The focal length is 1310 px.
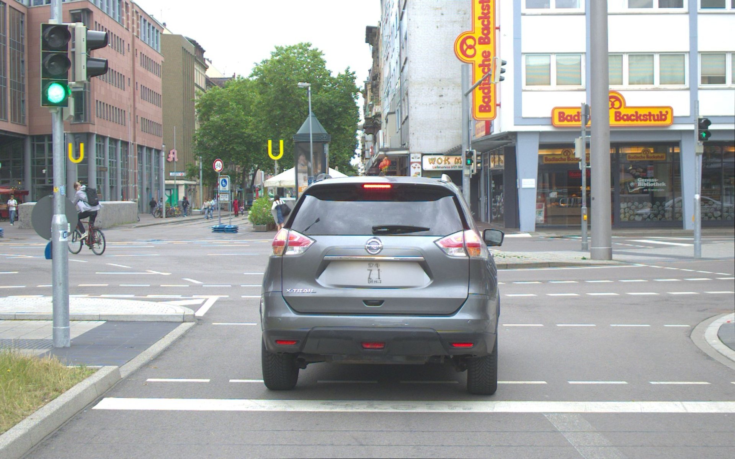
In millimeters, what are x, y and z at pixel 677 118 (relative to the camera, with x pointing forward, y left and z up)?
(48503, -11536, 3896)

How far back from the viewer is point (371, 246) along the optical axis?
30.2 ft

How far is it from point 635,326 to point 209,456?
30.0 feet

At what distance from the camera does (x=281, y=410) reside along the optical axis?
9.45 meters

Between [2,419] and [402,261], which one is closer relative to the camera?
[2,419]

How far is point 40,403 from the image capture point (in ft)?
28.8

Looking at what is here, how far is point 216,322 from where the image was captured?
52.2 ft

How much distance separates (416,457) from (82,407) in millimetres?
2561

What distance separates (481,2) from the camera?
62.9 meters

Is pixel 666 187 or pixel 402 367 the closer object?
pixel 402 367

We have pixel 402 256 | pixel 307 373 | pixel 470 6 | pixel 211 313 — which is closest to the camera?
pixel 402 256

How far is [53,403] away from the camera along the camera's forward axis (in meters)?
9.05

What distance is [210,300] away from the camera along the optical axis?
18.8m

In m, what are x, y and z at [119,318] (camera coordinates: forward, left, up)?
(15.68, 2.94, -1.11)

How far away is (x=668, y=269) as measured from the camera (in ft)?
88.8

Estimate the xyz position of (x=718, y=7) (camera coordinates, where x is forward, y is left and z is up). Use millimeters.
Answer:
(48762, -13129, 8034)

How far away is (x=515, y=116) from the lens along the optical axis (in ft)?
164

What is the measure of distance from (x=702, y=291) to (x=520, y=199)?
31890mm

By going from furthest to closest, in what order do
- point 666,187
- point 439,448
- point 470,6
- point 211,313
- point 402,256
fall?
point 470,6, point 666,187, point 211,313, point 402,256, point 439,448

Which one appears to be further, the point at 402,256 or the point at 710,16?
the point at 710,16

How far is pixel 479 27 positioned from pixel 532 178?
15891mm

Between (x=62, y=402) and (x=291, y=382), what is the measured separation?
1.70 meters

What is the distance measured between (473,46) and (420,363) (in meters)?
42.4
